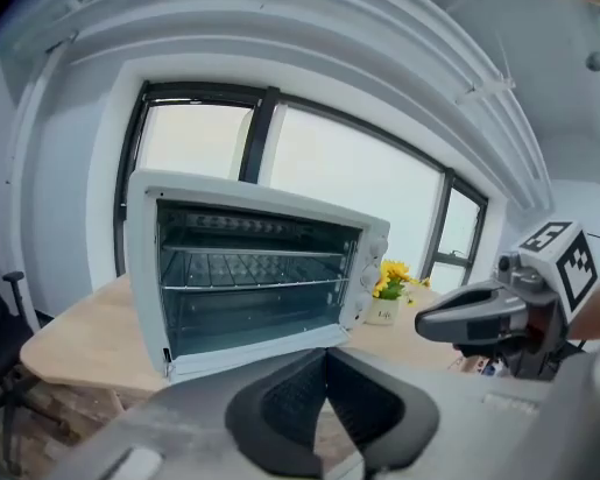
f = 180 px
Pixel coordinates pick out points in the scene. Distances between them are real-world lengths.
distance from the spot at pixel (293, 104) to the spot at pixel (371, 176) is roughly thirty inches
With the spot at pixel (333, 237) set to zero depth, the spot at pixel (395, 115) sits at twenty-one inches.
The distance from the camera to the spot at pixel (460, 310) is four inches.
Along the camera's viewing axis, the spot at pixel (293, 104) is forty-one inches out.
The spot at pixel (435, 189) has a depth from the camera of fifty-four inches.
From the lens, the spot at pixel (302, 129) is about forty-four inches away.
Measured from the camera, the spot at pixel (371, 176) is forty-nine inches away.
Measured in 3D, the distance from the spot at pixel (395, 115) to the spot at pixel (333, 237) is forty-three inches.
